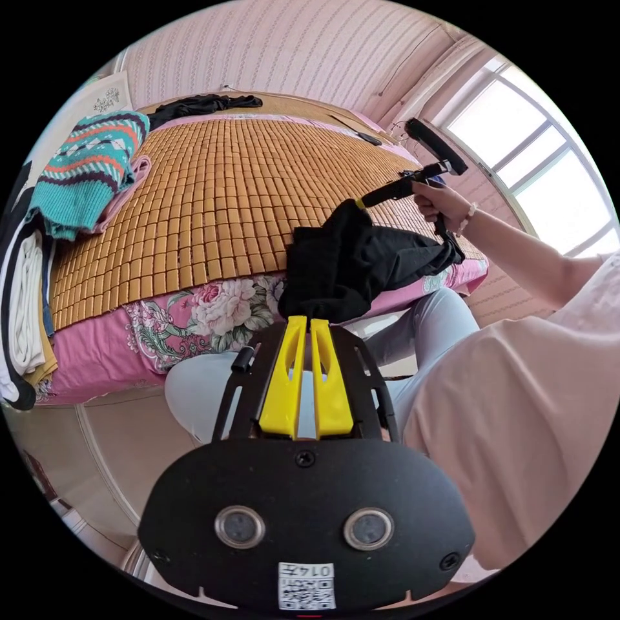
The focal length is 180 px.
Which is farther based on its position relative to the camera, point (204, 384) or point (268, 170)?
point (268, 170)

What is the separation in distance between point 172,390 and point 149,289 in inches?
7.17

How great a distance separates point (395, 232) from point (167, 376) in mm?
688

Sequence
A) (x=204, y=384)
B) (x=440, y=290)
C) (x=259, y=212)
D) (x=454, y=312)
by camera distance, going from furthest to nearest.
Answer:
(x=440, y=290)
(x=454, y=312)
(x=259, y=212)
(x=204, y=384)

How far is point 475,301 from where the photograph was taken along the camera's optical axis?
1537mm

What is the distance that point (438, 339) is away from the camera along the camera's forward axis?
1.405 ft

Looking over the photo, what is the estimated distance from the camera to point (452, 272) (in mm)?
617

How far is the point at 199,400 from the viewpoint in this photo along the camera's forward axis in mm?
222

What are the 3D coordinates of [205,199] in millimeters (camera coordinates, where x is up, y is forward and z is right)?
(276, 333, -253)

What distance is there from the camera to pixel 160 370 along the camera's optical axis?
0.852ft

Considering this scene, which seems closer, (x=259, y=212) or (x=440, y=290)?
(x=259, y=212)

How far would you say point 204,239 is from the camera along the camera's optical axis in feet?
1.014

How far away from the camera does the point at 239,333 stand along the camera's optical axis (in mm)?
310

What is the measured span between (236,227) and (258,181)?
19.3 centimetres

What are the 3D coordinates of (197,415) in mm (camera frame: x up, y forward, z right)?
(-147, 214, -170)

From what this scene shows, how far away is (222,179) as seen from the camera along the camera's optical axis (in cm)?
36.8

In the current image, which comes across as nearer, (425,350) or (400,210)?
(425,350)

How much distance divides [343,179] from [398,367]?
112.9cm

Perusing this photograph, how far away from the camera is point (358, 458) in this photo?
46 mm

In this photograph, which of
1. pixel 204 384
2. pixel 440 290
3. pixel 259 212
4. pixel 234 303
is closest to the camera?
pixel 204 384

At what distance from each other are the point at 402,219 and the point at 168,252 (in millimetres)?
724

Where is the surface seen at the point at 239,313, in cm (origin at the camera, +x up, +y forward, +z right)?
(0.4, 30.5, -12.8)

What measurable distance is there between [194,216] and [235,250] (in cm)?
13.9
